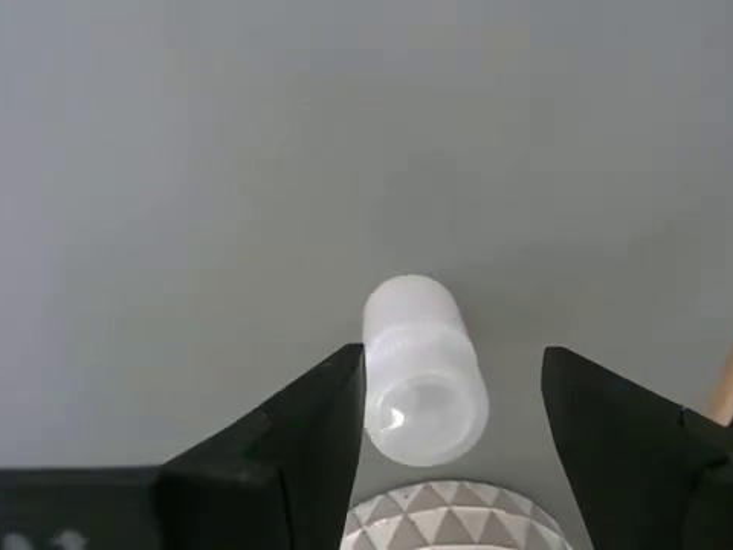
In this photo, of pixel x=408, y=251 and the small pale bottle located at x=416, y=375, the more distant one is pixel x=408, y=251.
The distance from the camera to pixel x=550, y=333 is one hundred eighty millimetres.
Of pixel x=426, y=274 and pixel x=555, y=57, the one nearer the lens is pixel x=555, y=57.
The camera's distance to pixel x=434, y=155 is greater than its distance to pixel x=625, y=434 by eighty-eight millimetres.
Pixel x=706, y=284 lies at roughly one hundred seventy-two millimetres from the camera.
